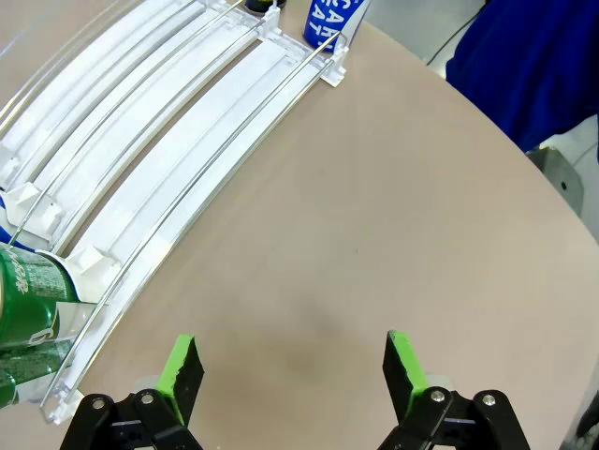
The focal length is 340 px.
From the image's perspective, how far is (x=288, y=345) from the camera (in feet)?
0.804

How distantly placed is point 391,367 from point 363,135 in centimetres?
21.8

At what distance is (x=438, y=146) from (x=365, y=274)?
0.480 ft

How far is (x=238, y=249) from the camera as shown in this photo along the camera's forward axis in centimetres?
25.2

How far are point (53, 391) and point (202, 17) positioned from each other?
1.159 ft

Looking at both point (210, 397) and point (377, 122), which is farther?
point (377, 122)

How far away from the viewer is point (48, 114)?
9.39 inches

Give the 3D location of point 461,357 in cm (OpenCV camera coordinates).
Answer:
(14.4, 11.1, 26.7)

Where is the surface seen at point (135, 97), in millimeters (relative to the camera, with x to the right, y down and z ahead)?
(-143, -117, 256)

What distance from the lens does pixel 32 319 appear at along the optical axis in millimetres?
121

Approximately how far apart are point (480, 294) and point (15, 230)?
38.3 centimetres

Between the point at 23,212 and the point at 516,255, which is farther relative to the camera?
the point at 516,255

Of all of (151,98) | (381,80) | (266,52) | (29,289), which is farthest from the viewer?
(381,80)

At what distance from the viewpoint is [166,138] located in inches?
9.96

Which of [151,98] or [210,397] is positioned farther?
[151,98]

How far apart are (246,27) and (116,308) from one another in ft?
0.908

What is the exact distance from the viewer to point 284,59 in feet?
0.936

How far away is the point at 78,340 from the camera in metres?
0.185

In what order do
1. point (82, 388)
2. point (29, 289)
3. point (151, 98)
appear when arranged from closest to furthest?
point (29, 289) < point (82, 388) < point (151, 98)

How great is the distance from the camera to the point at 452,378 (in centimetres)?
26.2

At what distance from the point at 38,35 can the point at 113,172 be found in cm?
23.3

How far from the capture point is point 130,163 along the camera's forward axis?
9.66 inches

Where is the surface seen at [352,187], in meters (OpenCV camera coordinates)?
(0.043, -0.038, 0.279)
